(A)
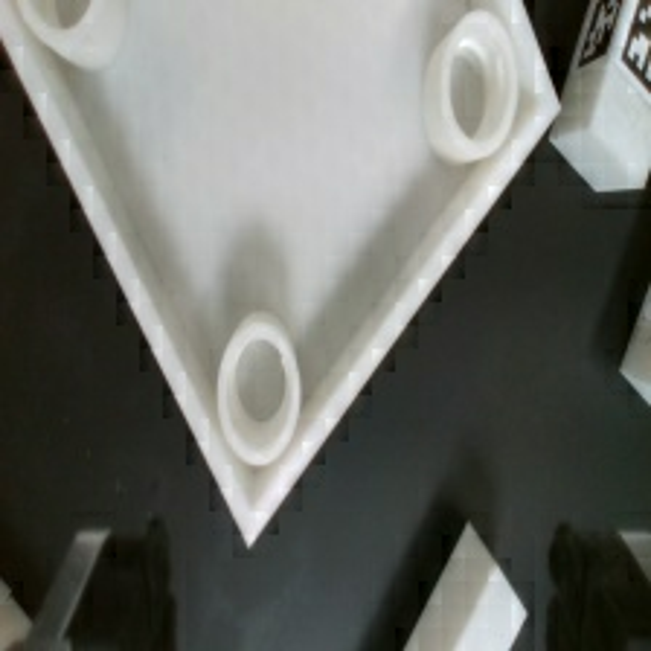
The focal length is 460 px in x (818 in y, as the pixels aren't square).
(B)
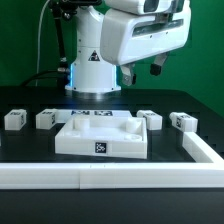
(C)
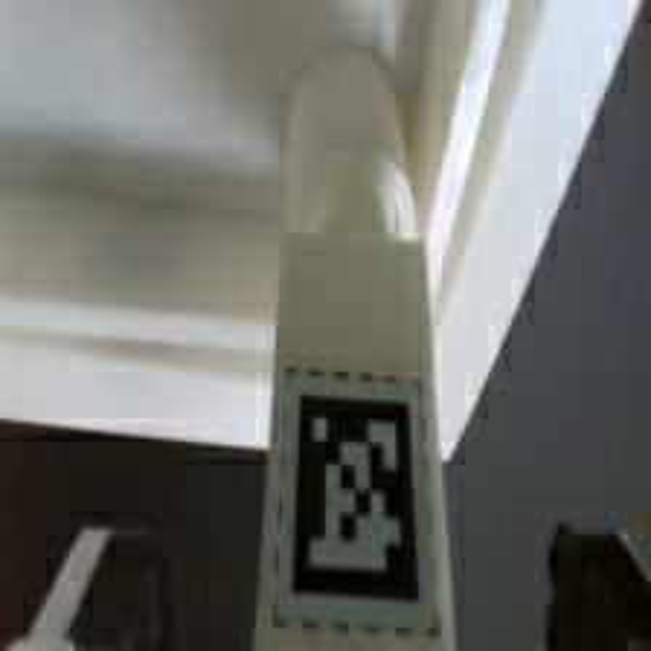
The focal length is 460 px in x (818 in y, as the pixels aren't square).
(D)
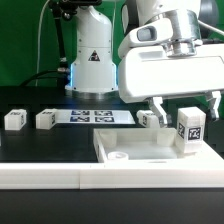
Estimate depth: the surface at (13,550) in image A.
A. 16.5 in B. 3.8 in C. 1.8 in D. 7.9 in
D
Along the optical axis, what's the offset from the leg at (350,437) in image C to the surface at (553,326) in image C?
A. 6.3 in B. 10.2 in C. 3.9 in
C
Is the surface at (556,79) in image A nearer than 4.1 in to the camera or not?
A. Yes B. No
B
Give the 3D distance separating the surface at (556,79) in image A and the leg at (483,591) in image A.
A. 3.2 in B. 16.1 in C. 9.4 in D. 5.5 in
D
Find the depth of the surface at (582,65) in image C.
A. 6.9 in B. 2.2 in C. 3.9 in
C
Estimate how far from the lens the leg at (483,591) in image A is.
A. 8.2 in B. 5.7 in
A
